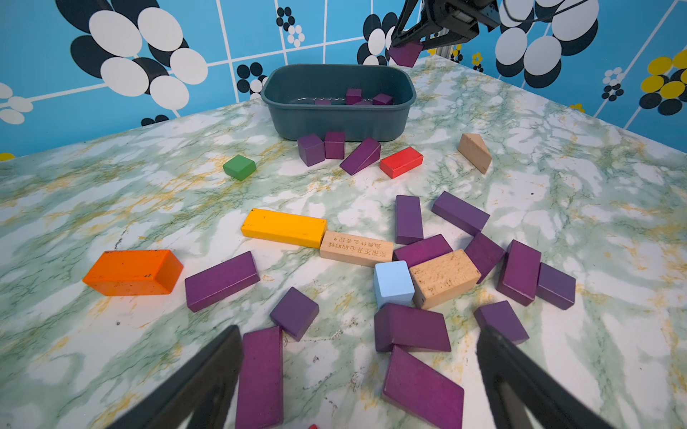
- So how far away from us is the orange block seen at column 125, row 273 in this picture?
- About 20.9 cm.
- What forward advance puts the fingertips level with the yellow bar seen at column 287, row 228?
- About 16.3 cm.
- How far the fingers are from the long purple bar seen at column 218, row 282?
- About 18.1 cm.
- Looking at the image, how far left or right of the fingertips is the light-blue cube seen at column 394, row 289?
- Right: 3.4 cm.
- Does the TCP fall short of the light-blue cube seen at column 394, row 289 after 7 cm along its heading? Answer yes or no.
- Yes.
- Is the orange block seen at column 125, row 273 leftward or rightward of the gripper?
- Left.
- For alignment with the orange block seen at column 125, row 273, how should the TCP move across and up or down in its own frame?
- Left: 20.0 cm, down: 5.9 cm.
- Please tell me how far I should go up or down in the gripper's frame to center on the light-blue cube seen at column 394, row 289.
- Down: 6.8 cm.
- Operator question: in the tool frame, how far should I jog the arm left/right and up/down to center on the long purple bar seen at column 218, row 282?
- Left: 12.7 cm, down: 7.5 cm.
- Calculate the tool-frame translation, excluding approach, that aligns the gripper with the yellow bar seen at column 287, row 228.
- Left: 7.5 cm, down: 5.8 cm.
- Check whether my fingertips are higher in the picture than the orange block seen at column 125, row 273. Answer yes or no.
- No.
